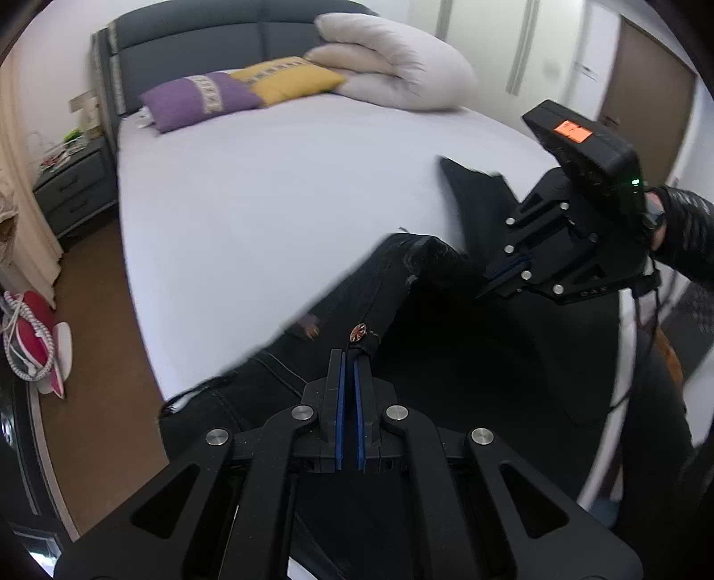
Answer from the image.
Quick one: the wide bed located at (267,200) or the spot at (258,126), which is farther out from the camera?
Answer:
spot at (258,126)
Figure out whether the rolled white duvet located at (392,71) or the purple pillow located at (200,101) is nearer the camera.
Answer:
purple pillow
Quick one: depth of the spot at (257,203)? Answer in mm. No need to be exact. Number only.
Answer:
473
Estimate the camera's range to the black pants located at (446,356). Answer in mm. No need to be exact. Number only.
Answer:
253
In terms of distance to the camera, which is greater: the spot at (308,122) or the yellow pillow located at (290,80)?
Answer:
yellow pillow located at (290,80)
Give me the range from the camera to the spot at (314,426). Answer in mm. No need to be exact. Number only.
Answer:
80
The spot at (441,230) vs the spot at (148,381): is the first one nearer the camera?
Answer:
yes
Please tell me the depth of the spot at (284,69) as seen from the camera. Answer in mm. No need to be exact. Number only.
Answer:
993
